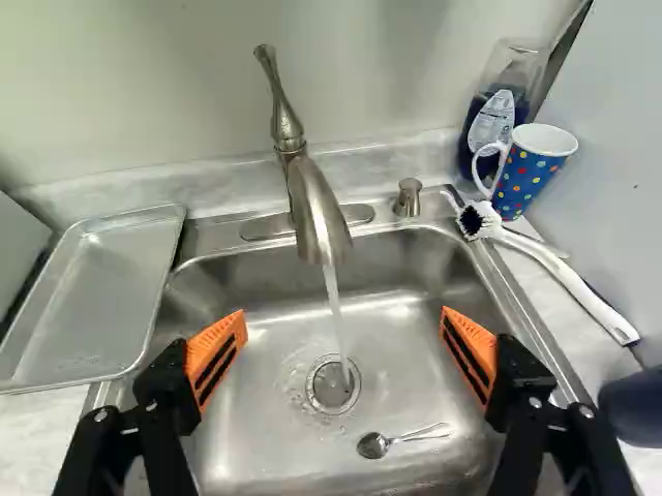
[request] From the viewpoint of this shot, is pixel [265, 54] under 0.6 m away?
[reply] yes
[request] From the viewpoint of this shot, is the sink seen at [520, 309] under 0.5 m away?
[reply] yes
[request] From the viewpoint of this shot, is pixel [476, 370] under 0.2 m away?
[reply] yes
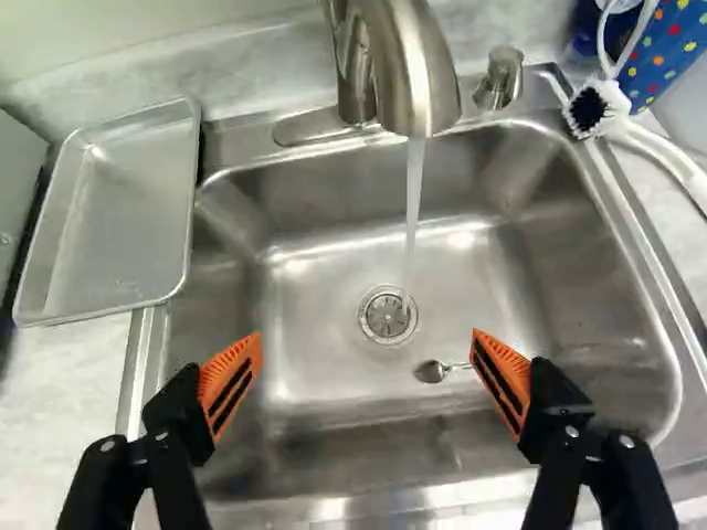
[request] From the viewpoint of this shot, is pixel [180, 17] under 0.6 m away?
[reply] yes
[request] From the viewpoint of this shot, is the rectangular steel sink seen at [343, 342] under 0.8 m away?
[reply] yes
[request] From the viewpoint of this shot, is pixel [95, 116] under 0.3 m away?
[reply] no
